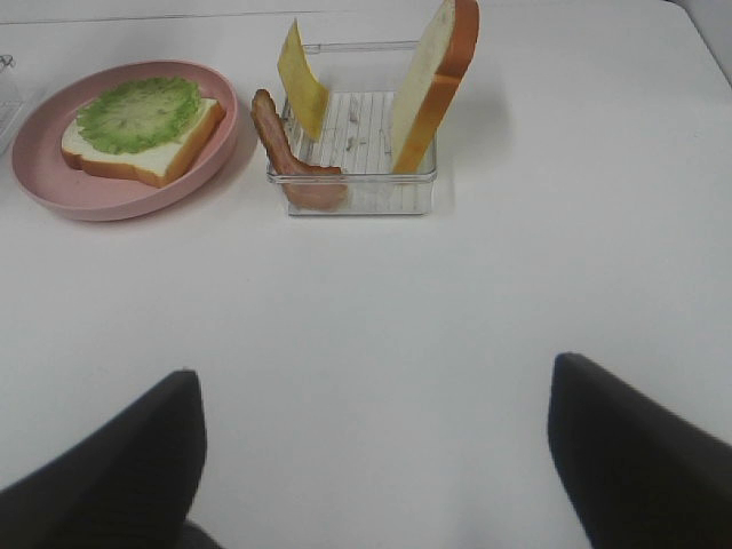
**To make the bacon strip bump the crust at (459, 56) by a sideways shove, should the shove go rightward or leftward, as the camera sees it?**
rightward

**If each object's y is its pixel distance from the top edge of the image, which is nearer zero, the bacon strip or the crust?**
the crust

**Suppose the image is rotated 180 degrees. Which of the crust or the bacon strip would end up nearer the bottom edge?**
the crust

**In a swap of the crust and the bacon strip, is the bacon strip's trip across the image toward the right or left?**
right

